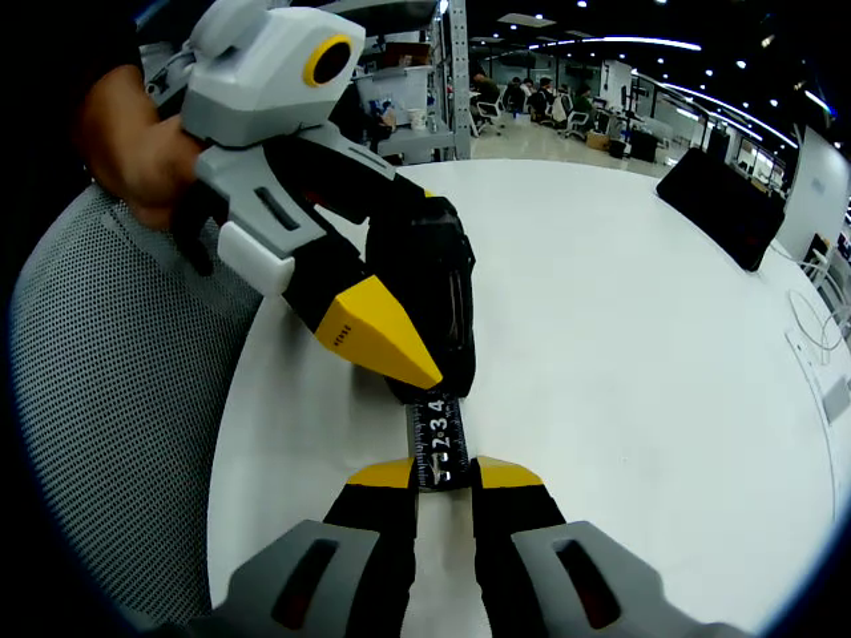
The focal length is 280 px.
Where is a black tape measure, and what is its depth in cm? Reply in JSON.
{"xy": [435, 424], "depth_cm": 12.6}
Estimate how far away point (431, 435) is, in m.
0.122
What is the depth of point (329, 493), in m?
0.116
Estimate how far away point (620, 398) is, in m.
0.137
